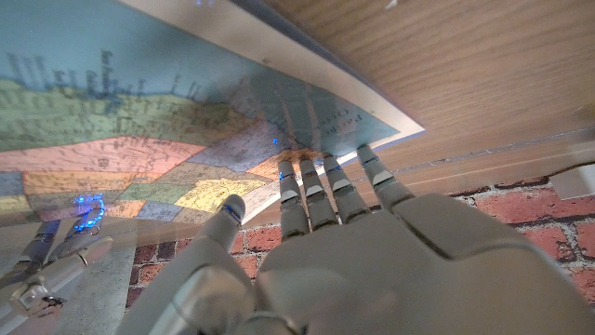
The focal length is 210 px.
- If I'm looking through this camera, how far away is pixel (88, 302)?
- Approximately 71.7 centimetres
